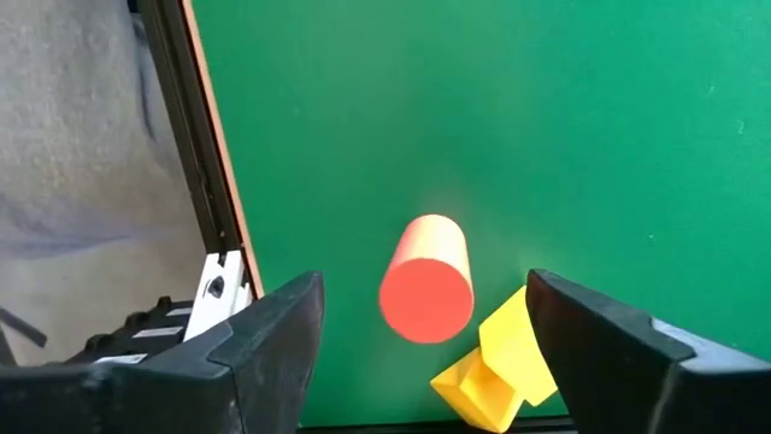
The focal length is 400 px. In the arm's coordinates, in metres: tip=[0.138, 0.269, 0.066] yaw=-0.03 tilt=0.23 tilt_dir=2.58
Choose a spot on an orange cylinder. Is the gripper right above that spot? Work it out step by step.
Orange cylinder: at (424, 291)
Where the gripper would land: (437, 268)
Gap right in the picture ≈ -0.004 m
Gap up in the picture ≈ -0.007 m
Picture right, in the arm's axes = (cos(yaw), sin(yaw)) = (cos(-0.03), sin(-0.03)) = (1.000, -0.030)
Picture up, in the arm's axes = (-sin(yaw), cos(yaw)) = (0.030, 1.000)
Move = gap right · picture right + gap up · picture up = -0.004 · (1.000, -0.030) + (-0.007) · (0.030, 1.000) = (-0.004, -0.007) m
Goal = tip + move = (0.138, 0.269) + (-0.004, -0.007) = (0.134, 0.262) m
Length of the move = √((-0.004)² + (-0.007)²) = 0.008 m
Lined up (within 0.02 m)? 0.008 < 0.02, so yes
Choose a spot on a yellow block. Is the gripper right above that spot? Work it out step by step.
Yellow block: at (496, 359)
Where the gripper would land: (437, 268)
Gap right in the picture ≈ 0.022 m
Gap up in the picture ≈ -0.047 m
Picture right, in the arm's axes = (cos(yaw), sin(yaw)) = (cos(-0.03), sin(-0.03)) = (1.000, -0.030)
Picture up, in the arm's axes = (-sin(yaw), cos(yaw)) = (0.030, 1.000)
Move = gap right · picture right + gap up · picture up = 0.022 · (1.000, -0.030) + (-0.047) · (0.030, 1.000) = (0.021, -0.048) m
Goal = tip + move = (0.138, 0.269) + (0.021, -0.048) = (0.159, 0.221) m
Length of the move = √(0.021² + (-0.048)²) = 0.052 m
Lined up (within 0.02 m)? 0.052 ≥ 0.02, so no
